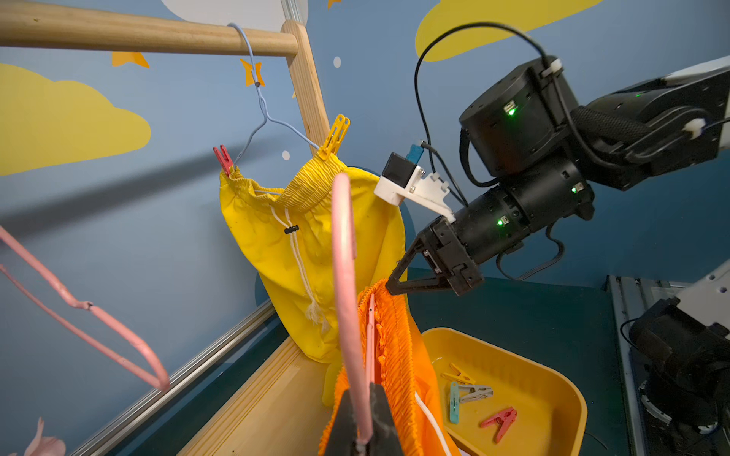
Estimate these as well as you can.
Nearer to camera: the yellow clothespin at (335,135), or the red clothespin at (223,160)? the yellow clothespin
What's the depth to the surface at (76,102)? 39.9 centimetres
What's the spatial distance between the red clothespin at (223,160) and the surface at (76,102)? 22.6 centimetres
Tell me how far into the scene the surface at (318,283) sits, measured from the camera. 44.4 centimetres
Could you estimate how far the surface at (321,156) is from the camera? 34.3 centimetres
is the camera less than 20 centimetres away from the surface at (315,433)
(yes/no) no
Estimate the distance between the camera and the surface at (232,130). 58.9 centimetres
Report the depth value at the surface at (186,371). 52.5 centimetres
